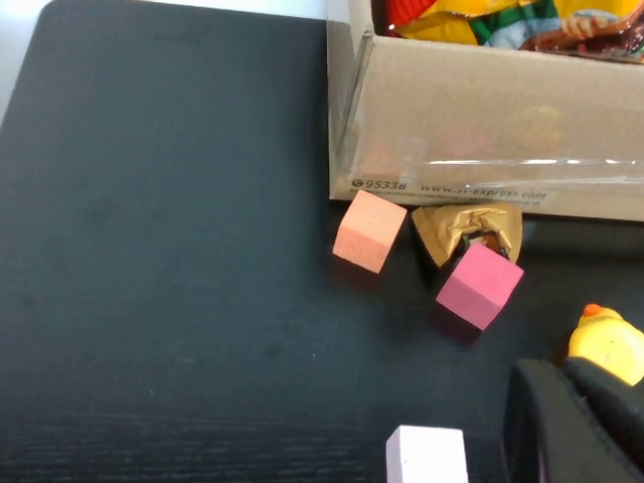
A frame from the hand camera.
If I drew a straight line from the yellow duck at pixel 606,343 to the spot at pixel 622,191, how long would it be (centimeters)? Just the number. 12.5
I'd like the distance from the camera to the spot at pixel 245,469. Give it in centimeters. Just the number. 36.2
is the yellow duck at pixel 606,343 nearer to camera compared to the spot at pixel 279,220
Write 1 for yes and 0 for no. 1
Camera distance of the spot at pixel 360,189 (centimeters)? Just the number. 47.2
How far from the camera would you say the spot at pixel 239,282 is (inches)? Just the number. 17.1
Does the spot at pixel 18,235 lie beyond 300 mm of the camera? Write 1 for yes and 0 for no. 1
